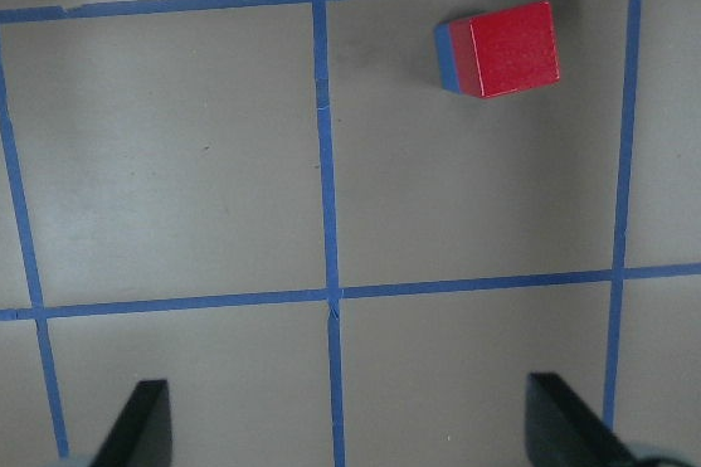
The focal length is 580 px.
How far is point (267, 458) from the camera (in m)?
0.523
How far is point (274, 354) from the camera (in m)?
0.500
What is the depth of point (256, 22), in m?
0.439
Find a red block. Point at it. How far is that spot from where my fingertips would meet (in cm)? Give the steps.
Where the fingertips would meet: at (345, 393), depth ≈ 16.0 cm
Red block: at (501, 52), depth ≈ 35.5 cm
Ahead = object depth - fingertip depth = 35.5 - 16.0 = 19.5 cm
Right of the fingertips ≈ 10.9 cm
Down from the fingertips ≈ -13.5 cm
Total distance = √(ahead² + right² + down²) = √(19.5² + 10.9² + (-13.5)²) = 26.1 cm
